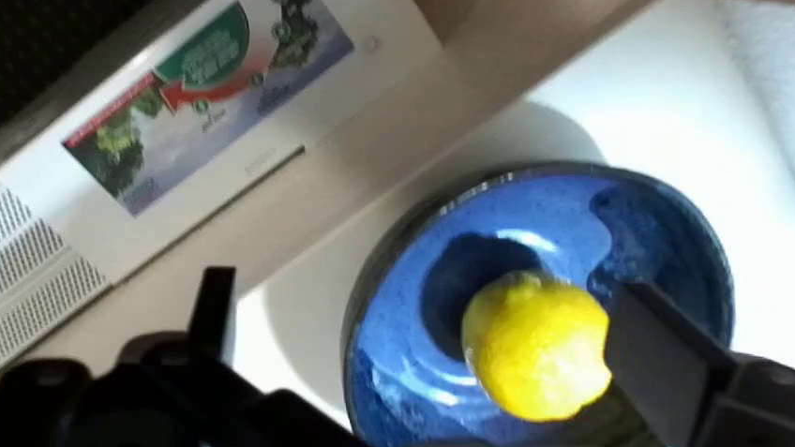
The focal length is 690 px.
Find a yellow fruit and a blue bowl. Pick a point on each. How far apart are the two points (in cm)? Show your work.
Yellow fruit: pixel (535, 321), depth ≈ 30.5 cm
Blue bowl: pixel (586, 221), depth ≈ 34.3 cm
Difference in the image plane ≈ 5.8 cm
Depth difference = 34.3 − 30.5 = 3.8 cm
Distance = √(difference in the image plane² + depth difference²) = √(5.8² + 3.8²) = 6.9 cm
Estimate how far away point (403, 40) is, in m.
0.47
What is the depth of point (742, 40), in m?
0.33
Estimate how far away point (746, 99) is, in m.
0.34
